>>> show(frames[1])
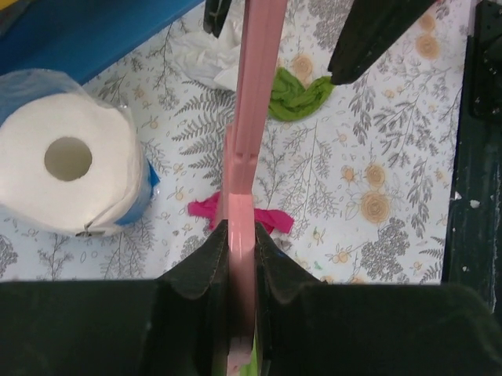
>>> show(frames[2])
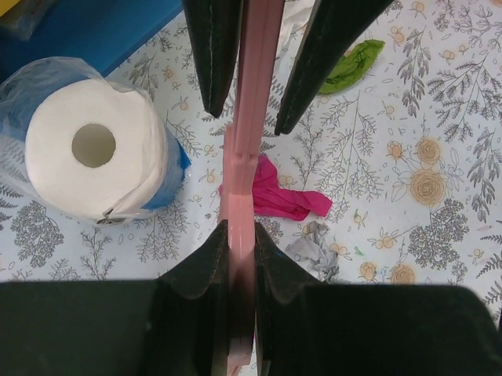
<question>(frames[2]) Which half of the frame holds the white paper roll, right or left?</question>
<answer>Left.</answer>
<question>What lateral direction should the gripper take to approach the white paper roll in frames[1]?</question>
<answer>Left.</answer>
